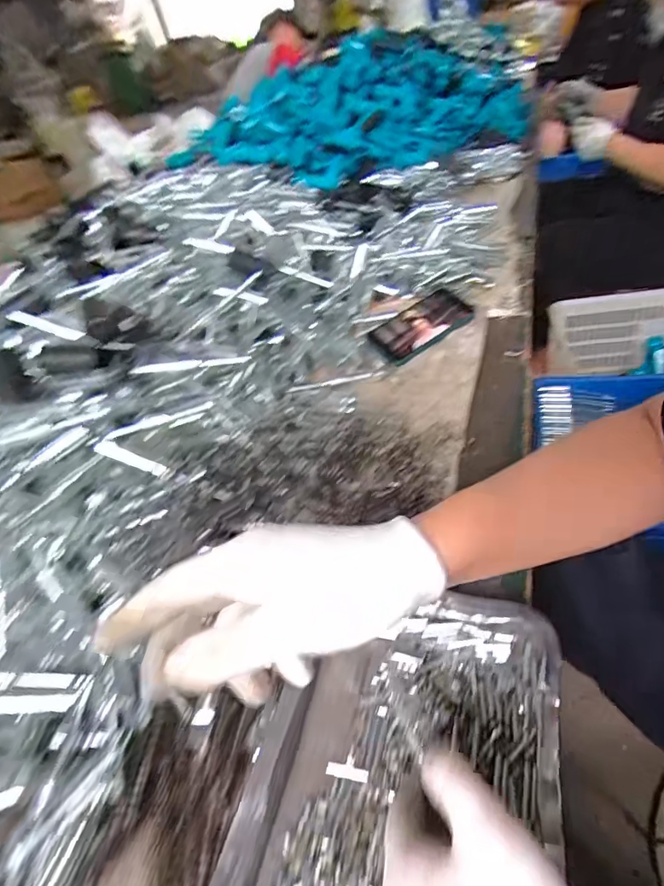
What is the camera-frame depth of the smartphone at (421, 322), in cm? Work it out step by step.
Edge pixels: (378, 352), (462, 299)
Real span across the view ≈ 14.6 cm
Apparent span = √((462 − 378)² + (352 − 299)²) = 99 px
Focal length ≈ 480 px
Depth = focal length × real span ÷ apparent span = 480 × 14.6 ÷ 99 = 70.8 cm
